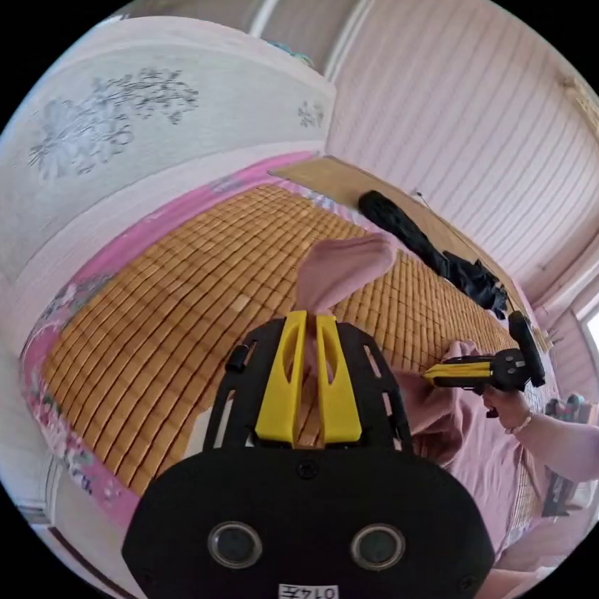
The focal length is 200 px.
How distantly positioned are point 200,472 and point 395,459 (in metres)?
0.057

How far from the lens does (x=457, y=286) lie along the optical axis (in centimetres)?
45.3

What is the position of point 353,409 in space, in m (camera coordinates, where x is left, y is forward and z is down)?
(-0.019, 0.065, 0.040)

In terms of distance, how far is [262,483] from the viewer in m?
0.039

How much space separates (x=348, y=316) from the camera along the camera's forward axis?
0.329 m

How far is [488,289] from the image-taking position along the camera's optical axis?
47.8 centimetres

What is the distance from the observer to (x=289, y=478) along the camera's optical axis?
41mm

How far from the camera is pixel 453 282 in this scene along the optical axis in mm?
463

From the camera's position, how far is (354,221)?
0.497 m

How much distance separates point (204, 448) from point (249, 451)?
20 millimetres

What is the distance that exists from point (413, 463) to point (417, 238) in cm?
61.1

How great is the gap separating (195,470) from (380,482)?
0.172ft

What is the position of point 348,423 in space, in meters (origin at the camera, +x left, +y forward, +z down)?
(-0.016, 0.060, 0.043)

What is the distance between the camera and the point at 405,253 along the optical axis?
0.466m

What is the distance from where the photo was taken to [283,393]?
0.072 meters

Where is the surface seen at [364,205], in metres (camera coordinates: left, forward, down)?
(-0.189, 0.547, -0.281)

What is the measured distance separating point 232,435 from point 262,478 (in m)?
0.021
